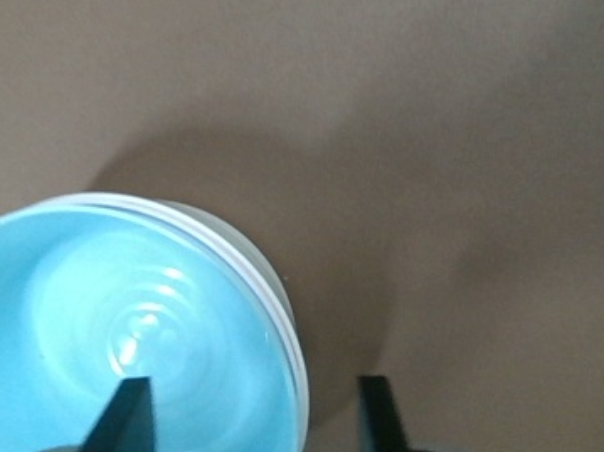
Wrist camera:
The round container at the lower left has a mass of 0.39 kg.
how far do I still have to push forward to be even with the spot @ x=90, y=353
I need it in m. -> The spot @ x=90, y=353 is 0.054 meters ahead.
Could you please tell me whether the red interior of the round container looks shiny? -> It looks shiny, but it's light blue, not red.
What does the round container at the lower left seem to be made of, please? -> Glossy plastic or glazed ceramic
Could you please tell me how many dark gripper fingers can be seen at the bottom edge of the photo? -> There are two dark gripper fingers visible.
hmm, the spot @ x=90, y=353... left of my hand or right? -> Left for the spot @ x=90, y=353.
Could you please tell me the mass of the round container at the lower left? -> 0.39 kg
